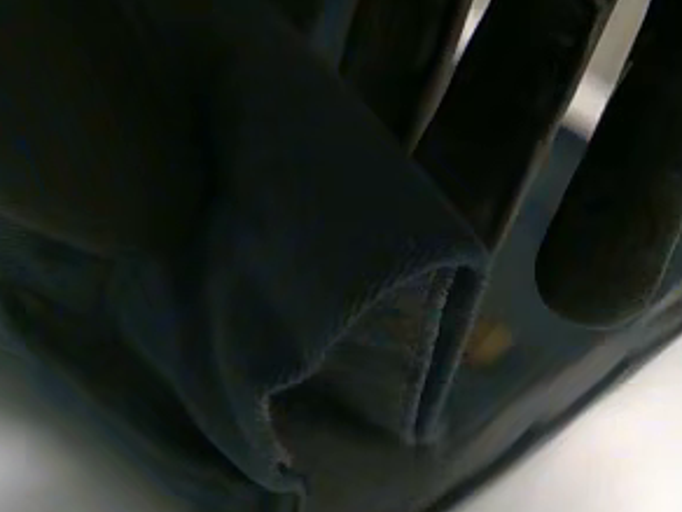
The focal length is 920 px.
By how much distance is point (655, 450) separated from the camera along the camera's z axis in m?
0.260

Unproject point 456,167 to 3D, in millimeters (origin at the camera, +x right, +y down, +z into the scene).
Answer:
(15, -12, 124)

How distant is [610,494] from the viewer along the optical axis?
0.754 feet

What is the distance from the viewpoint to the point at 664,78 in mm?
113

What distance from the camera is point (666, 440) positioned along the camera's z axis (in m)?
0.267

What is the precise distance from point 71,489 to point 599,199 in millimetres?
103

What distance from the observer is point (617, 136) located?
4.54 inches

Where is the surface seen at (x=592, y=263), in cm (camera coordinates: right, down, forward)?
(3.1, 0.1, 11.5)

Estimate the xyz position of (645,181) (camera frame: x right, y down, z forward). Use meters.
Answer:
(0.037, -0.009, 0.113)

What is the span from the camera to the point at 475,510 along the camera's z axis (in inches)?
7.95

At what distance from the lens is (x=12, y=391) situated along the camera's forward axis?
174 millimetres

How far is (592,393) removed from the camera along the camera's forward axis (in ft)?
0.879

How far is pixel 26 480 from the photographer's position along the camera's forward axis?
0.158 m
